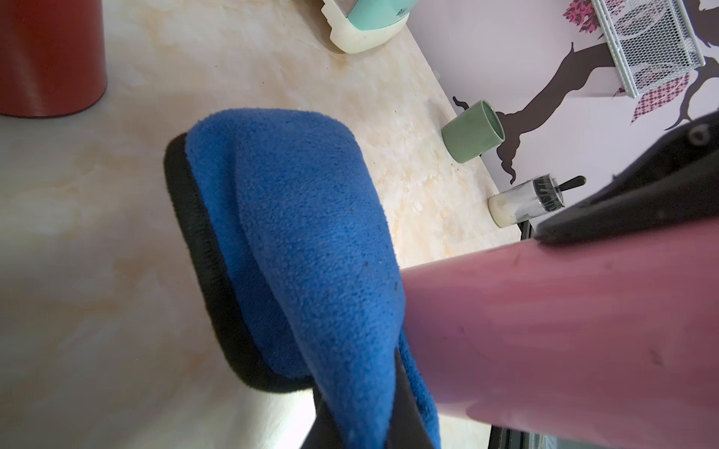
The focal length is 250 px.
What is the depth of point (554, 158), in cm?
56.5
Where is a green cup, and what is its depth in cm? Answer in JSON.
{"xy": [473, 133], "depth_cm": 42.7}
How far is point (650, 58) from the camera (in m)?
0.43
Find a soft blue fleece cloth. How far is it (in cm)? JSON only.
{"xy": [278, 165], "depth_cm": 7.1}
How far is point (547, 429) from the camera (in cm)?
7.4
